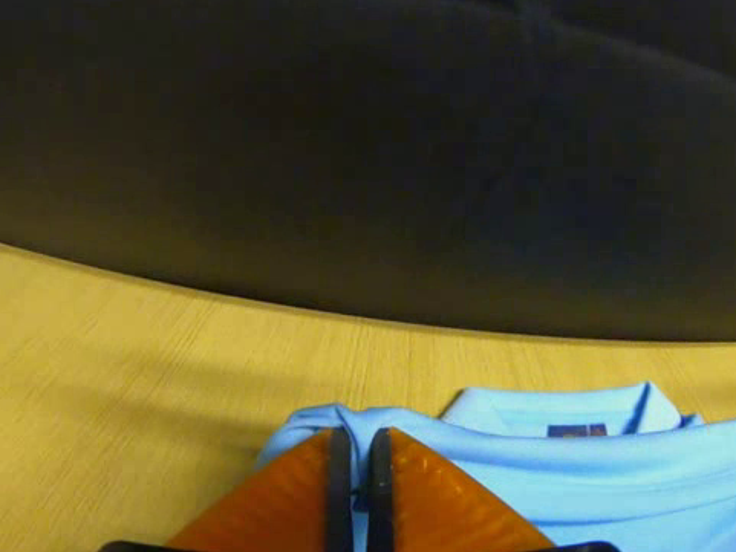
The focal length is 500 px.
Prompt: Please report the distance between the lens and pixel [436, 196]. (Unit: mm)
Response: In this image, the depth of pixel [436, 196] is roughly 249 mm.

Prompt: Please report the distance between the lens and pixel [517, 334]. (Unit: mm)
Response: In this image, the depth of pixel [517, 334] is roughly 359 mm.

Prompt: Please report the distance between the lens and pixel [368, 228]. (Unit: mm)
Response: In this image, the depth of pixel [368, 228] is roughly 274 mm.

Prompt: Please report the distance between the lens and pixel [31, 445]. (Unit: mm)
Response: In this image, the depth of pixel [31, 445] is roughly 232 mm.

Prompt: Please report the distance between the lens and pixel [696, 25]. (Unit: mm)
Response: In this image, the depth of pixel [696, 25] is roughly 153 mm.

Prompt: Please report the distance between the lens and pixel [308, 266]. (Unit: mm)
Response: In this image, the depth of pixel [308, 266] is roughly 312 mm.

